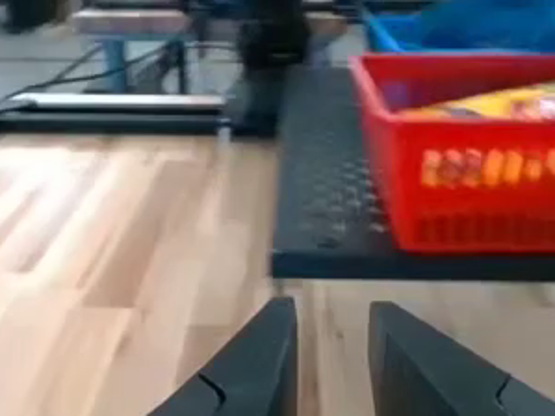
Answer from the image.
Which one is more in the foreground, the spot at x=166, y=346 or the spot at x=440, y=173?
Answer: The spot at x=440, y=173, I think.
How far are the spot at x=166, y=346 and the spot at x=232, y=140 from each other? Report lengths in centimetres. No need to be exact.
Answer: approx 39cm
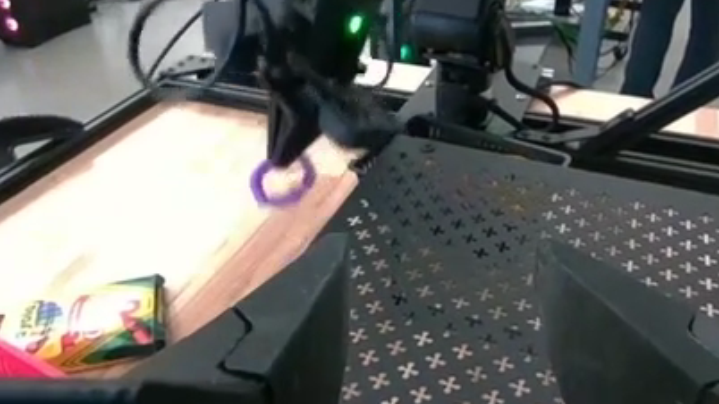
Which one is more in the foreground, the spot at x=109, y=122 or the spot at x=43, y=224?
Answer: The spot at x=43, y=224, I think.
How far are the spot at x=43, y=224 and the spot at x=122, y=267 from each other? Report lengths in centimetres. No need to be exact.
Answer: approx 11cm
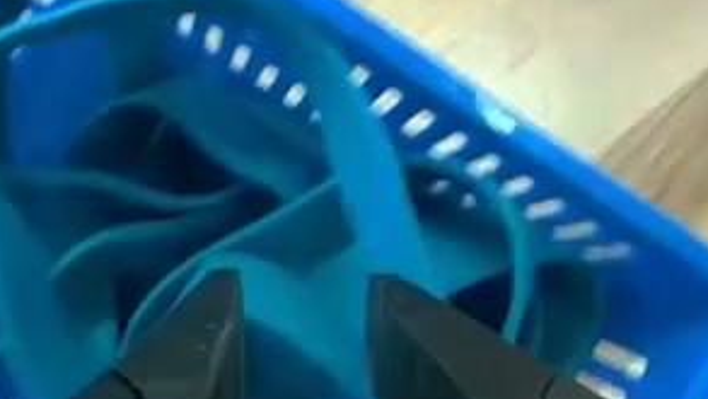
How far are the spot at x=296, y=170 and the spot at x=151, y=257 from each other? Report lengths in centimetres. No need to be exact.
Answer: approx 3cm
